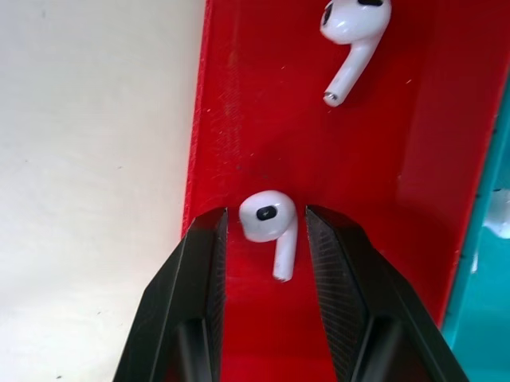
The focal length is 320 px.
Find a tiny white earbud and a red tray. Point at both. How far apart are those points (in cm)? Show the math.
Tiny white earbud: pixel (268, 216), depth ~ 10.1 cm
Red tray: pixel (392, 158), depth ~ 10.7 cm
Gap in the image plane ~ 4.7 cm
Depth gap = 10.7 - 10.1 = 0.6 cm
Straight-line distance = sqrt(gap in the image plane**2 + depth gap**2) = sqrt(4.7**2 + 0.6**2) = 4.7 cm
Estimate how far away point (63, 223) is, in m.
0.11
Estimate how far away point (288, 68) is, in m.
0.10
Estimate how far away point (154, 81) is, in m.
0.10
